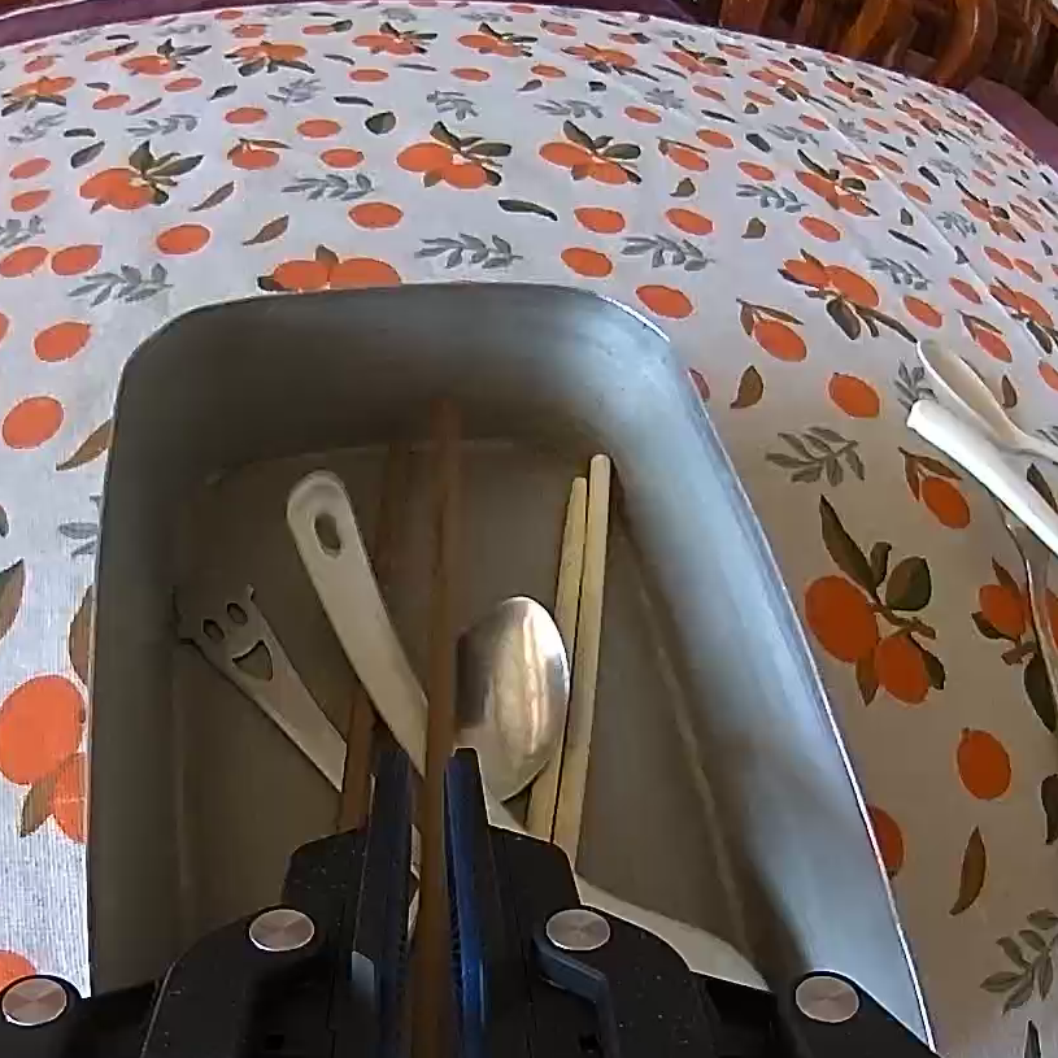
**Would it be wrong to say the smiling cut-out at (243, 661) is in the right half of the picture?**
Yes.

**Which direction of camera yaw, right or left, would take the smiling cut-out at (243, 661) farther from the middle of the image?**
Right.

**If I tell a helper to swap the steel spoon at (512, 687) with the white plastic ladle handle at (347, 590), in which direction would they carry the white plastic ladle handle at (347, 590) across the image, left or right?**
Right.

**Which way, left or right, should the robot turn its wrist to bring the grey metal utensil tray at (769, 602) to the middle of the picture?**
Right.

